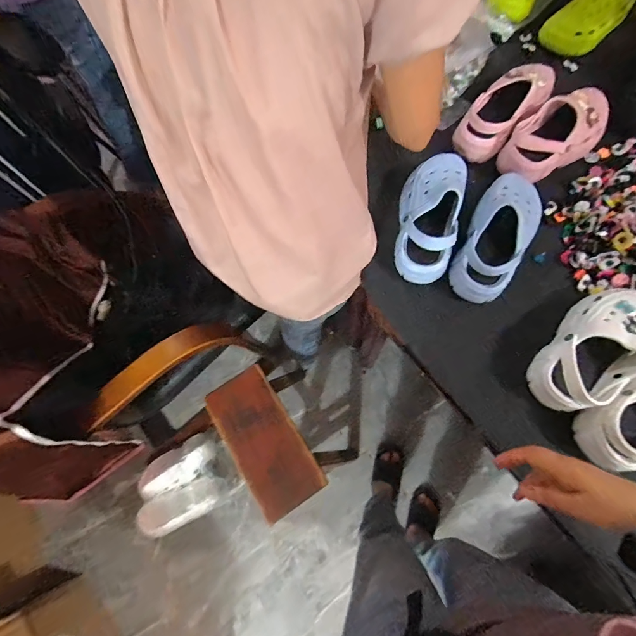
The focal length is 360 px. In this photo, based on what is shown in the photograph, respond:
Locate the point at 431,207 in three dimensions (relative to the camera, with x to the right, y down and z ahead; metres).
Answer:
(0.200, -0.196, 0.628)

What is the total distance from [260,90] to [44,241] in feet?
3.168

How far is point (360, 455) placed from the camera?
1.298 metres

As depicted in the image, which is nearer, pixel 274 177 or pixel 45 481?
pixel 274 177

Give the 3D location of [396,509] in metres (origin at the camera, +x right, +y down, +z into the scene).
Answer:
(0.270, 0.649, 1.254)

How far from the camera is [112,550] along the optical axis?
129.3 cm

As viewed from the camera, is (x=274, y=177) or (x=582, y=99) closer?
(x=274, y=177)

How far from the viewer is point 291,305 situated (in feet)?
2.142

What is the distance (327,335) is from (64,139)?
3.243 ft

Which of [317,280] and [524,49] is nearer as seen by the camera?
[317,280]

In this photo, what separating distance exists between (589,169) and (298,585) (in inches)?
56.09

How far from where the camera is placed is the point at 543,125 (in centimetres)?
67.7

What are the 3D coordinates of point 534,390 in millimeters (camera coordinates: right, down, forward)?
(353, 118, 585)

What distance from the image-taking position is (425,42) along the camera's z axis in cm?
34.5

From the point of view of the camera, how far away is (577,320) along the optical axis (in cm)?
58.4

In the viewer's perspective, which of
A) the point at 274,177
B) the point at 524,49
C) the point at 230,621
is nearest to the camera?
the point at 274,177

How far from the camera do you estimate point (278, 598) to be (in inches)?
47.87

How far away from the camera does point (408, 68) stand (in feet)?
1.258

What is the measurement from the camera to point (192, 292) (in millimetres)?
1080

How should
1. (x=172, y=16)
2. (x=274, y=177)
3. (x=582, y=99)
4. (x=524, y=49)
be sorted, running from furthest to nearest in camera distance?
(x=524, y=49) → (x=582, y=99) → (x=274, y=177) → (x=172, y=16)

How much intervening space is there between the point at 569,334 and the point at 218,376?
4.333 feet

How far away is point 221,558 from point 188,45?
1.388 metres

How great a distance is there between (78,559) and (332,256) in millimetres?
1409
